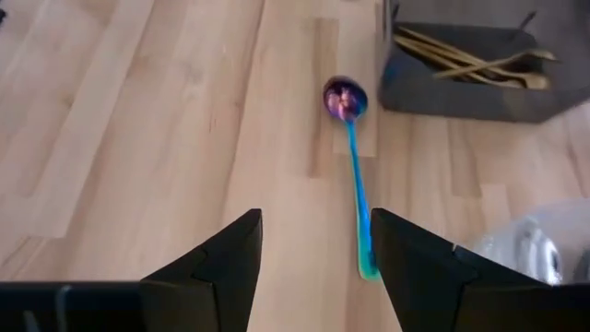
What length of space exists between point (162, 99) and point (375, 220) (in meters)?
0.285

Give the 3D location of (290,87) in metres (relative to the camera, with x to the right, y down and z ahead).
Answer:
(-0.003, -0.086, 0.318)

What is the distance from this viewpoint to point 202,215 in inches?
10.53

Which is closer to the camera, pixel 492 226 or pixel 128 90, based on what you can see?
pixel 492 226

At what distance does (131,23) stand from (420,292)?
0.417 metres

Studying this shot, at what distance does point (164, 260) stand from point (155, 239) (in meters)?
0.021

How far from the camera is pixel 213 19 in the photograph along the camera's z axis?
1.169 ft

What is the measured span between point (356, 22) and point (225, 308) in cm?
36.3

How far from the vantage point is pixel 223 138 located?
29.6cm

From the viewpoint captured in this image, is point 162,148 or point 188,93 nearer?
point 162,148

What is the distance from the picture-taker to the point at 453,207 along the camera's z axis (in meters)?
0.267

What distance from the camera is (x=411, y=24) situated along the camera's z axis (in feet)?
1.113

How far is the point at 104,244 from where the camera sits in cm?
25.9

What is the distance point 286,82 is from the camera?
1.051ft

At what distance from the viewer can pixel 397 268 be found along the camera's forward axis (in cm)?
8.6

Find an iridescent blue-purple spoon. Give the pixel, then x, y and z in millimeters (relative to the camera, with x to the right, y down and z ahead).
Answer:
[355, 175], at (58, 7, 276)

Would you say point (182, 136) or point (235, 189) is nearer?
point (235, 189)

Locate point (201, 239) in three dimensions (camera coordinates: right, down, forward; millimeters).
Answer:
(-80, 63, 260)
